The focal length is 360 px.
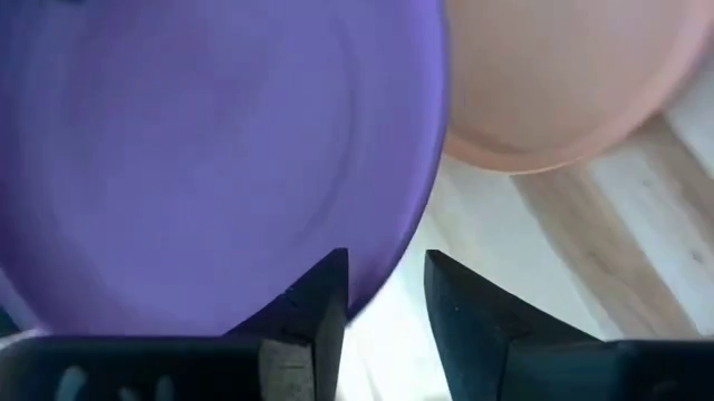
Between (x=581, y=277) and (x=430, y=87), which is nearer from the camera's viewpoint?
(x=430, y=87)

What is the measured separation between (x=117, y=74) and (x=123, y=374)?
153 mm

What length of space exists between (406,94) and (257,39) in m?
0.065

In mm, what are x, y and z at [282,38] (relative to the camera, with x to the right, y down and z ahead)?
(-28, -60, 131)

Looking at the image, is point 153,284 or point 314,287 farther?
point 153,284

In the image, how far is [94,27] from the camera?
0.144 m

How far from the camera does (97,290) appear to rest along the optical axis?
0.475ft

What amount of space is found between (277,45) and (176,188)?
7.1 centimetres

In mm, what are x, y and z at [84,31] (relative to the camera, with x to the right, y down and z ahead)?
(-111, -70, 145)

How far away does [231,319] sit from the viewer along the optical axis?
134 mm

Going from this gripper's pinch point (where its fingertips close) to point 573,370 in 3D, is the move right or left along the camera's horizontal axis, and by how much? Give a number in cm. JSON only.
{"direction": "right", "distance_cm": 1.7}

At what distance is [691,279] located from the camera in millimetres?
193

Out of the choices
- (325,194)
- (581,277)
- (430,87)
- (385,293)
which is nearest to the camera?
(430,87)

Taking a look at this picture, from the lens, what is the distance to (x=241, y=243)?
0.464 feet

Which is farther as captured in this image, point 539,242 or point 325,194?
point 539,242

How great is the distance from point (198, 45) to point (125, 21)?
1.29 inches

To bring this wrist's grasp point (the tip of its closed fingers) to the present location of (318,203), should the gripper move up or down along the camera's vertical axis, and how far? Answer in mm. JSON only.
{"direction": "up", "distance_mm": 19}

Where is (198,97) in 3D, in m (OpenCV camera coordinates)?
(-0.065, -0.043, 0.145)

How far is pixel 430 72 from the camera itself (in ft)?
0.333

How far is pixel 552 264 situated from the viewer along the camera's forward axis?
0.239m

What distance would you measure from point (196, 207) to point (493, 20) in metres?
0.223

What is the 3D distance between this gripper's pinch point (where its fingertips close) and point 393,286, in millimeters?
236

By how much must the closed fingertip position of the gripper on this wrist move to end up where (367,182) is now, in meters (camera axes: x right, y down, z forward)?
(-0.007, -0.026, 0.010)

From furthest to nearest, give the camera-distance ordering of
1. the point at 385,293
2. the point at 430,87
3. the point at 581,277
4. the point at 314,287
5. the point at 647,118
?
the point at 385,293 > the point at 581,277 > the point at 647,118 > the point at 430,87 > the point at 314,287

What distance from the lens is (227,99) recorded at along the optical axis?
0.142 metres

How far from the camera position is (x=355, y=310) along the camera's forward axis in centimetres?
9.9

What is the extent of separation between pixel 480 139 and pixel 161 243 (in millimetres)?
210
